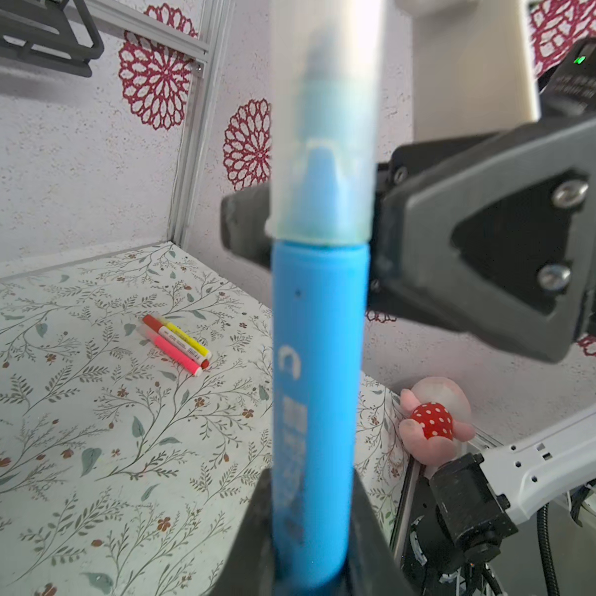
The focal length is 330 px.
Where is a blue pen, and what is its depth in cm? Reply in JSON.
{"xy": [328, 36], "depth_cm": 4.5}
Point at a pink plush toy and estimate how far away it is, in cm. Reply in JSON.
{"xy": [437, 410], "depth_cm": 58.9}
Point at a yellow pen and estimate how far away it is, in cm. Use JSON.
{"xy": [192, 342], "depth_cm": 58.2}
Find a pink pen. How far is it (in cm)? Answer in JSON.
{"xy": [146, 330], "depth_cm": 58.5}
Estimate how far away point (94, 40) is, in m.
0.445
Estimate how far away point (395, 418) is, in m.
0.638
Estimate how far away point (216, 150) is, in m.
0.784
